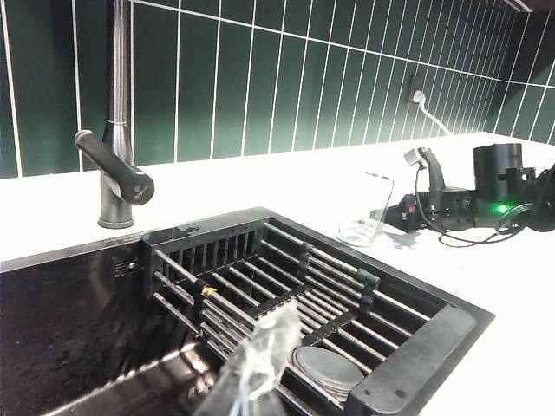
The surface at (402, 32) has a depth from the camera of 1.071 m.
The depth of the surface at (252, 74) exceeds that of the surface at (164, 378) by 0.176 m.
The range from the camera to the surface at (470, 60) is 1.475 m.
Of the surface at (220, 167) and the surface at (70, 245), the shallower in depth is the surface at (70, 245).
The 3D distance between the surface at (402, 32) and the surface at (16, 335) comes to 1.080 m.
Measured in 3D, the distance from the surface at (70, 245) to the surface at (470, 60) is 1.503 m.
